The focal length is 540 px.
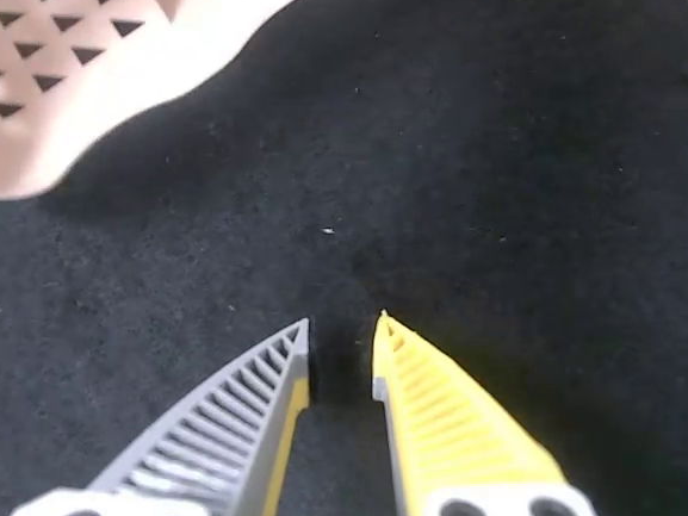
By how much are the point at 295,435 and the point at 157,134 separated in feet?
0.33

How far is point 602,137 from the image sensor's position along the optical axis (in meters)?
0.15

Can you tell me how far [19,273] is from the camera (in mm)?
164

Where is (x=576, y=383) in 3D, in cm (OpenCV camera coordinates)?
(6.0, 3.2, 14.1)

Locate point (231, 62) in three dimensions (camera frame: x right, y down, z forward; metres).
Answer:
(-0.035, -0.061, 0.169)

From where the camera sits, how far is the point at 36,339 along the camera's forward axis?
0.16 meters

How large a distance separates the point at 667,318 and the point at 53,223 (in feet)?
0.58

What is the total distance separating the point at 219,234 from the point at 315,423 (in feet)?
0.20

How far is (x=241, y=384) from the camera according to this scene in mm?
107

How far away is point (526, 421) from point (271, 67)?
126 mm

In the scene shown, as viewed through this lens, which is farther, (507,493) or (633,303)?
(633,303)

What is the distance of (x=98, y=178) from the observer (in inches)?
6.56

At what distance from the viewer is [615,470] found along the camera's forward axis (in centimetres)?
13.6

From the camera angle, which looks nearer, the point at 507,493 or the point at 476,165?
the point at 507,493

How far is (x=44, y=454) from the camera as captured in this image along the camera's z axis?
0.15m

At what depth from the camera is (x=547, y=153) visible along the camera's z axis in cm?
15.4

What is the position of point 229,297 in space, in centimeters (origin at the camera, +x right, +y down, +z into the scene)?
(-3.3, 1.1, 15.5)

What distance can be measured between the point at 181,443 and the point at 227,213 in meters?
0.08

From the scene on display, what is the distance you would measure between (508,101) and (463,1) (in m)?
0.04

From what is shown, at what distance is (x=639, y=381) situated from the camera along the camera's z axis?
0.458ft

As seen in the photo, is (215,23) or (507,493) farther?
(215,23)
